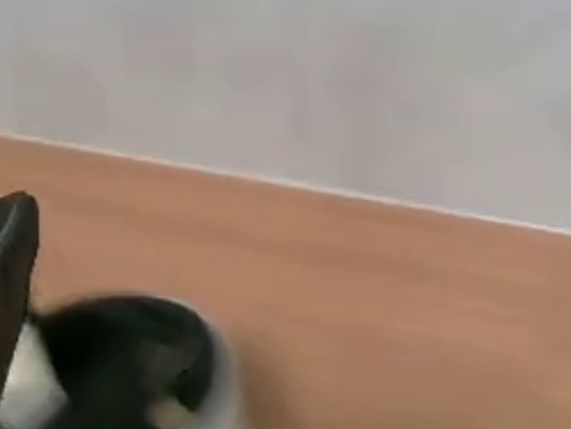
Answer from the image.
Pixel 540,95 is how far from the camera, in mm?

772 mm

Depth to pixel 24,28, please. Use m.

0.998 m

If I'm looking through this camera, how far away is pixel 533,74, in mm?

762 mm

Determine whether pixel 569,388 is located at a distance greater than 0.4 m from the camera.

yes

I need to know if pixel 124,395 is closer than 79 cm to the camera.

yes

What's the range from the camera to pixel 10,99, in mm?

1083 mm

